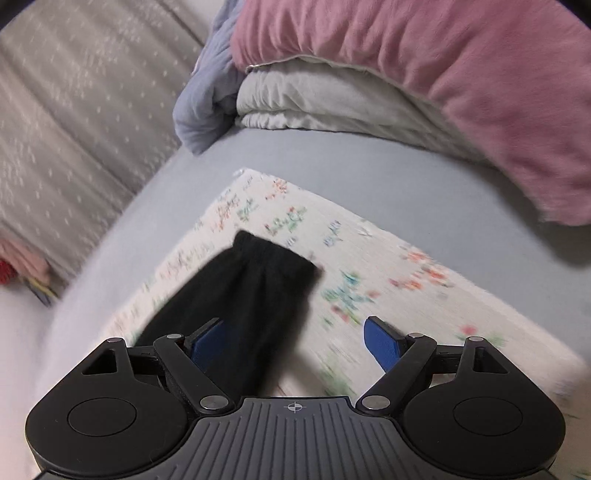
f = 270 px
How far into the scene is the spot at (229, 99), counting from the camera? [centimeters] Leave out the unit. 53.6
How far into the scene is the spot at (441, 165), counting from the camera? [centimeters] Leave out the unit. 19.0
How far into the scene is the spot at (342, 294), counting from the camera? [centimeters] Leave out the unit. 17.9
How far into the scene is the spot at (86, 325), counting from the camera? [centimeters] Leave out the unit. 48.2
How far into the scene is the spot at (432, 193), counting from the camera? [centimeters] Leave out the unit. 18.0
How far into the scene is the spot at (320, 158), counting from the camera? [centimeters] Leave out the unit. 29.5
